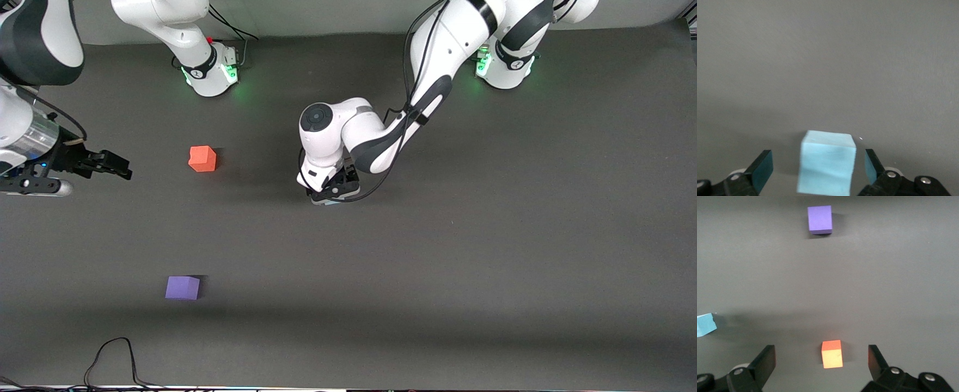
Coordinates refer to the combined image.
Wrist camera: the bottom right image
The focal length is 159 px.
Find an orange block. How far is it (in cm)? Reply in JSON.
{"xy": [832, 354], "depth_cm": 49.7}
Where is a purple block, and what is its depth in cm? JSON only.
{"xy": [819, 219], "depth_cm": 42.1}
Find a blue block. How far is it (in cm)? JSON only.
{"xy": [705, 324], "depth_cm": 51.1}
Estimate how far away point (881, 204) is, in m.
0.47
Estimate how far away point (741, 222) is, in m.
0.48
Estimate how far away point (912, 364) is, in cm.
56.2
